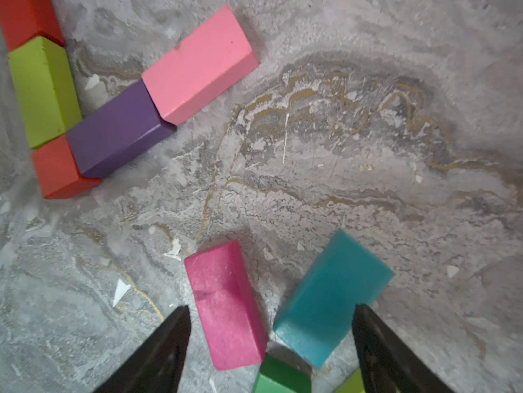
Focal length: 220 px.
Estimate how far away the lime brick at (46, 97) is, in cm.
13.2
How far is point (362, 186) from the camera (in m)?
0.12
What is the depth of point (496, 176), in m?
0.11
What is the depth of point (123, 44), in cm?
14.3
